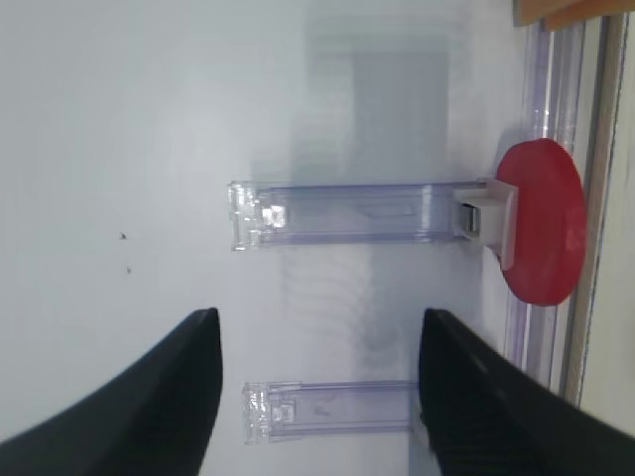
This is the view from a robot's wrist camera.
Q1. closer to camera: point (111, 148) or point (188, 428)?
A1. Point (188, 428).

Q2. I'd like the distance from the camera to point (75, 233).
A2. 27.8 cm.

Q3. How far into the scene is point (363, 222), counting from the camera?
A3. 28.4 cm.

